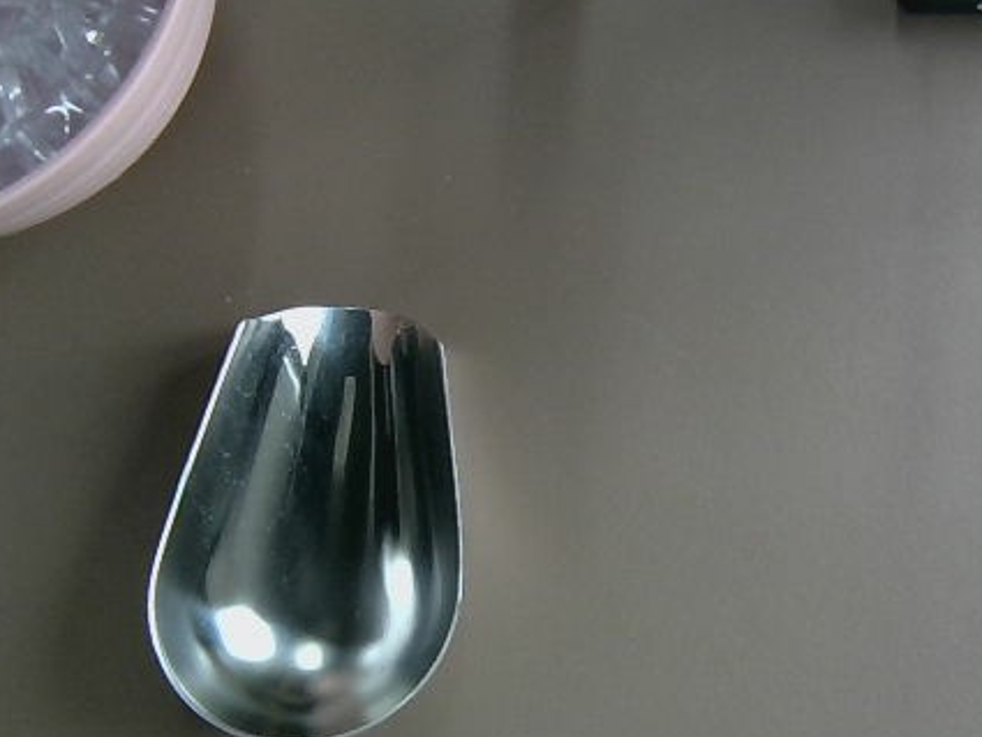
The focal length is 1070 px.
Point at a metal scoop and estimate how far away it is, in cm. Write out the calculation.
Position in the image: (303, 601)
Endpoints: (147, 598), (421, 683)
Size in the image = √((421 - 147)² + (683 - 598)²) = 287 px
True size ≈ 9.1 cm
Distance = focal length · true size / size in the image = 1070 · 9.1 / 287 = 33.9 cm
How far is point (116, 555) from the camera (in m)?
0.38
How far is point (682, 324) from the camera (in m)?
0.39
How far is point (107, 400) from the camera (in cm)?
38.0
